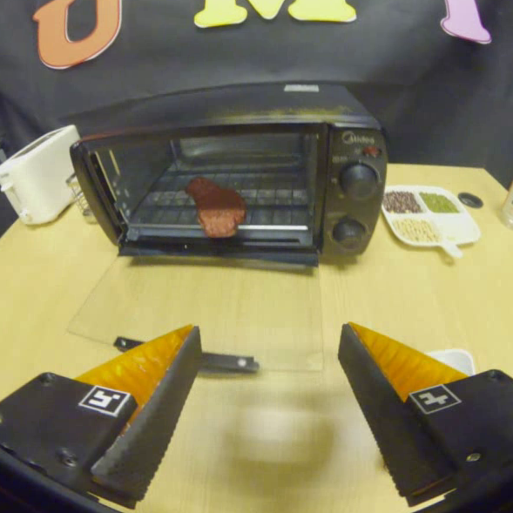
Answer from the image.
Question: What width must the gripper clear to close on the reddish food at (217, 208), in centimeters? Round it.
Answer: 6 cm

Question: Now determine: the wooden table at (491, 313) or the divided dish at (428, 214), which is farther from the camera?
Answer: the divided dish

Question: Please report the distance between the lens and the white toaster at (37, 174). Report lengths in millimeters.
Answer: 389 mm

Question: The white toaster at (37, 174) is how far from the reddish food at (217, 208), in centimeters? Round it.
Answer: 40 cm

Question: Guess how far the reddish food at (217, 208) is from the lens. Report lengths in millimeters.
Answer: 340 mm

